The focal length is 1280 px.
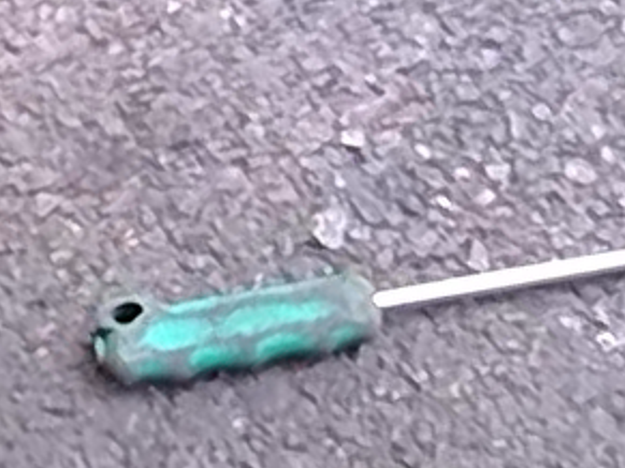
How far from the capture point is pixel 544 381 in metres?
0.45

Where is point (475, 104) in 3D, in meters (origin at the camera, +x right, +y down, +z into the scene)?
(0.063, -0.050, 0.500)

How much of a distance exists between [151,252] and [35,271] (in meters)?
0.04

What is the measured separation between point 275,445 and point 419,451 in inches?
1.95

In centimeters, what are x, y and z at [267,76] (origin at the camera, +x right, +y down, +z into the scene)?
(-1.8, -6.2, 50.2)

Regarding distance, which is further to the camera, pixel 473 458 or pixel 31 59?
pixel 31 59

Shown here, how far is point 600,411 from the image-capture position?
0.44m

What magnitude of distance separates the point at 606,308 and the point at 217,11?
192mm

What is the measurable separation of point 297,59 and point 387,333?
12.1cm

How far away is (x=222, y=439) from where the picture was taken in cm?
43.5

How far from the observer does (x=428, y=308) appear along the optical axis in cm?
45.9

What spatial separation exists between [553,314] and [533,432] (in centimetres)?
4.5

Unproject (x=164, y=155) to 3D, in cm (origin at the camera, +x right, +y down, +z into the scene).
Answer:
(-5.6, -3.0, 48.5)

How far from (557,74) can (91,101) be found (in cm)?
18.2

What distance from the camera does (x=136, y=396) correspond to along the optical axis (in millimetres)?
440

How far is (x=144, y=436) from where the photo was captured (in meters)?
0.43

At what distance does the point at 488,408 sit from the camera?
1.457ft

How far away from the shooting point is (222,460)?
0.43 metres

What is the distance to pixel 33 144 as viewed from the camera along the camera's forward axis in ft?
1.59

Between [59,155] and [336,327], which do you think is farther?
[59,155]
